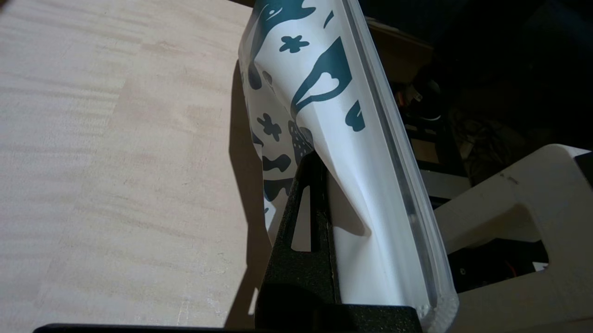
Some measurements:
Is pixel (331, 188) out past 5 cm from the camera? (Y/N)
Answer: Y.
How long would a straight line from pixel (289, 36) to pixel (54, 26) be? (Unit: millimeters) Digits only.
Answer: 180
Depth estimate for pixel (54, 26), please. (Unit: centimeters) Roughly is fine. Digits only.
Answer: 20
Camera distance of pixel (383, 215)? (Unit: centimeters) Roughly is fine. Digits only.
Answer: 8
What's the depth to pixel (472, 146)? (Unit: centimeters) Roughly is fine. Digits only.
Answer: 129
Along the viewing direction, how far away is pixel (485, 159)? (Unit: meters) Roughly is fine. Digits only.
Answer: 1.28
